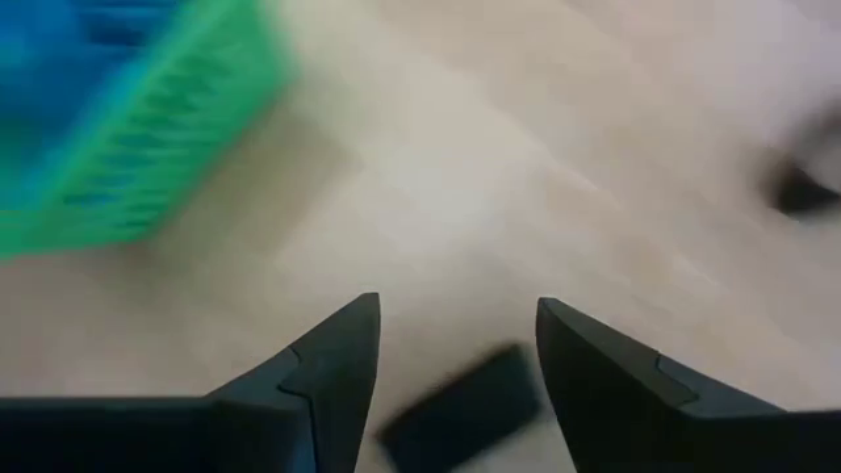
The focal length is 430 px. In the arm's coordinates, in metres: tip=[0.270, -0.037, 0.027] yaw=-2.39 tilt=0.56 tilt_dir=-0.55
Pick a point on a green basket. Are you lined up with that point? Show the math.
Green basket: pixel (185, 97)
Going straight down, the gripper lands at: (469, 308)
Offset right in the image ≈ -0.077 m
Offset up in the image ≈ 0.060 m
Image right, in the arm's axes = (cos(yaw), sin(yaw)) = (cos(-2.39), sin(-2.39)) = (-0.731, -0.683)
Image up, in the arm's axes = (-sin(yaw), cos(yaw)) = (0.683, -0.731)
Move = offset right × image right + offset up × image up = -0.077 × (-0.731, -0.683) + 0.060 × (0.683, -0.731) = (0.097, 0.009) m
Goal = tip + move = (0.270, -0.037) + (0.097, 0.009) = (0.367, -0.028) m
Distance to move = √(0.097² + 0.009²) = 0.097 m
Lined up (within 0.02 m)? 0.097 ≥ 0.02, so no
